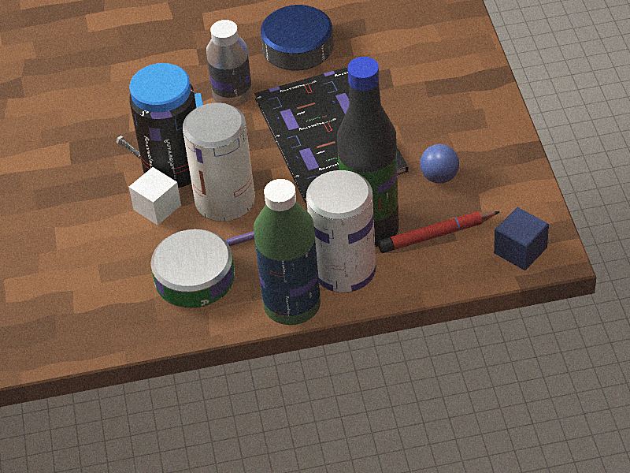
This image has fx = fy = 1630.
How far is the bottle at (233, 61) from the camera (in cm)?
187.4
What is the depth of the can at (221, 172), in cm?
180.8
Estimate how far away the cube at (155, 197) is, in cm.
176.6
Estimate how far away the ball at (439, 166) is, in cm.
175.5
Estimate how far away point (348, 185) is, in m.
1.622
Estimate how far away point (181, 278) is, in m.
1.668
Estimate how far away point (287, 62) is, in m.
1.903
